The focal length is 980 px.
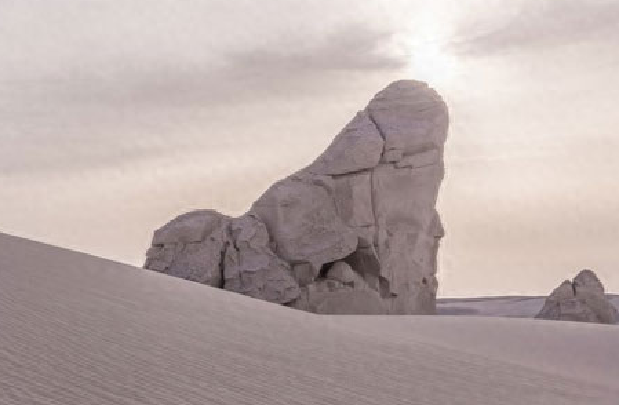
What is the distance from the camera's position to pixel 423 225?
3229 centimetres

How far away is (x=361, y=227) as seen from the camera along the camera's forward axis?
30879mm

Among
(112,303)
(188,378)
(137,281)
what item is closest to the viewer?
(188,378)

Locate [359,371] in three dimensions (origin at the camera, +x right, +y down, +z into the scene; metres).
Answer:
(0.53, 1.81, 10.47)

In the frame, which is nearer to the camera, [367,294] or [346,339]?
[346,339]

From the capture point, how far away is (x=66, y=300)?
12.2 metres

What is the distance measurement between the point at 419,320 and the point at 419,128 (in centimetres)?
965

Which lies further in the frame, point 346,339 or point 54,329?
point 346,339

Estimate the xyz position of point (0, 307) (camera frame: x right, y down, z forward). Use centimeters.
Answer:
(-348, 119, 1094)

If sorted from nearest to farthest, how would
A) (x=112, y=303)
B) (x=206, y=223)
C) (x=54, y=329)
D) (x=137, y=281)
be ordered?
(x=54, y=329), (x=112, y=303), (x=137, y=281), (x=206, y=223)

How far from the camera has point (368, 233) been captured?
30993mm

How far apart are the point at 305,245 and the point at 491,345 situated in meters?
10.7

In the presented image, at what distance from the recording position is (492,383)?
36.6 feet

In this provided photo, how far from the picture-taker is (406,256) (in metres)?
31.6

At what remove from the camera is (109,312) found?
39.1 feet

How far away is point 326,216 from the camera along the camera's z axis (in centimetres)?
3030

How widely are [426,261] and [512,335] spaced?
11258mm

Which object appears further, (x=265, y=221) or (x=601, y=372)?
(x=265, y=221)

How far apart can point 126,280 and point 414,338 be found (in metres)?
4.89

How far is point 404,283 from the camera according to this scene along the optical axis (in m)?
31.6

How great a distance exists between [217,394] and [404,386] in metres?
2.60

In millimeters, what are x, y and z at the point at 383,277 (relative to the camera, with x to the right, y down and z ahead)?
(2373, 2396, 31152)

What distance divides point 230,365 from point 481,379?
11.0 feet
